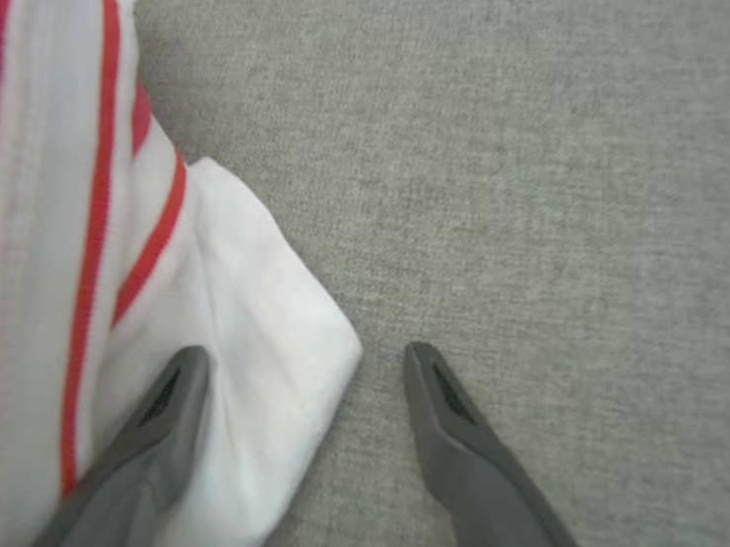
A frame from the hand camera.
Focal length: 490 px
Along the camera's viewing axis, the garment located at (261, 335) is 9 centimetres out.
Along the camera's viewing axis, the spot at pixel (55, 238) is 7 centimetres out.
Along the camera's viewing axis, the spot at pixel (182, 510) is 8 centimetres out.
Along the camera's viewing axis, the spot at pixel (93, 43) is 9 centimetres out.
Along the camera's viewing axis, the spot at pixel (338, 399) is 9 centimetres out.
